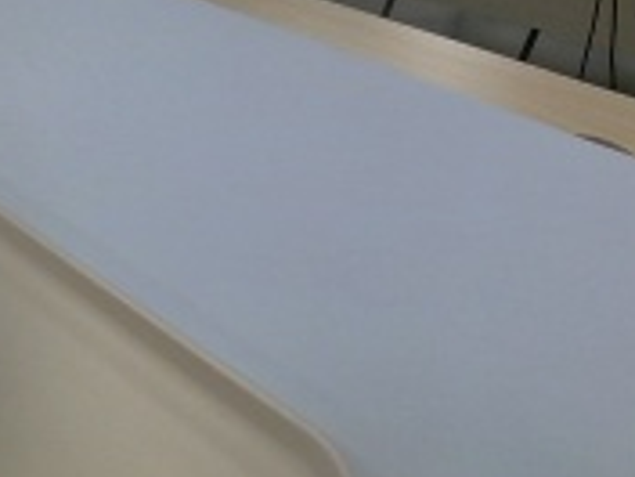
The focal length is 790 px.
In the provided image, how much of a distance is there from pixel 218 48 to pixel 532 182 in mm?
206

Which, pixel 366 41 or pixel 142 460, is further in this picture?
pixel 366 41

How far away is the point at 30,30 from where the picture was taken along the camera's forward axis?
0.47 meters

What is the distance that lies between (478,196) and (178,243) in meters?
0.14

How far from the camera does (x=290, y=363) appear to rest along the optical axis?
27.2cm

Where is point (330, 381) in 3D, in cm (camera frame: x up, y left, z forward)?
(-4.7, -0.4, 26.6)

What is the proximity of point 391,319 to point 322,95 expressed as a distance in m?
0.17

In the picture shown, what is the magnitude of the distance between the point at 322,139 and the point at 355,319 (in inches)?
4.93

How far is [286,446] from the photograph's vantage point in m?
0.24

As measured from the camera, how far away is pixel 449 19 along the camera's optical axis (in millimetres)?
1605

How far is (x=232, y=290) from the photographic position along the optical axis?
0.979 ft

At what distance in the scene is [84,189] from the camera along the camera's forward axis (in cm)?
34.5

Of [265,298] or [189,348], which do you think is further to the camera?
[265,298]

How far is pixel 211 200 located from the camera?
0.34 metres

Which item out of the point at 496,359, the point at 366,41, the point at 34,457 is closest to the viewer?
the point at 34,457

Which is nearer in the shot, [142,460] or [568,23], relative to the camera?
[142,460]

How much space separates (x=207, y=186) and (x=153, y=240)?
0.04 metres

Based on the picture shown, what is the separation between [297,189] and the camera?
353 mm

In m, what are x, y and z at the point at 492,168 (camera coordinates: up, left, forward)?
(0.034, -0.082, 0.374)

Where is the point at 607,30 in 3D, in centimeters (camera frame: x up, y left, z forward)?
(37.8, -52.5, 144.0)

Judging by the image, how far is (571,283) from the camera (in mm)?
311

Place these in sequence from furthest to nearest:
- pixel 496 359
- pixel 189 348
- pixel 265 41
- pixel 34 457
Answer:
1. pixel 265 41
2. pixel 496 359
3. pixel 189 348
4. pixel 34 457

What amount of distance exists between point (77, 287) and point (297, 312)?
82mm
